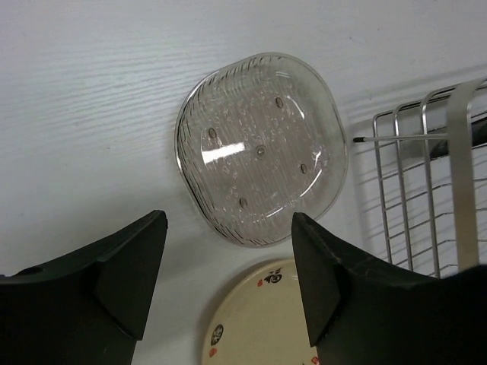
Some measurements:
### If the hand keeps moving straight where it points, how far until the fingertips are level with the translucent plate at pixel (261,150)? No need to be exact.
Ignoring sideways offset, the translucent plate at pixel (261,150) is ahead of the fingertips along the gripper's axis by 4 inches.

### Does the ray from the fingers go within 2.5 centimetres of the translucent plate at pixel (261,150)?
No.

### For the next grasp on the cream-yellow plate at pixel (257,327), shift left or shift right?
Aligning the TCP with the cream-yellow plate at pixel (257,327) requires a shift to the right.

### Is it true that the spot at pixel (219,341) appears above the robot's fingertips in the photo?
No.

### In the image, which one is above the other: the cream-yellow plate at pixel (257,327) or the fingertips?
In the image, the fingertips are above the cream-yellow plate at pixel (257,327).

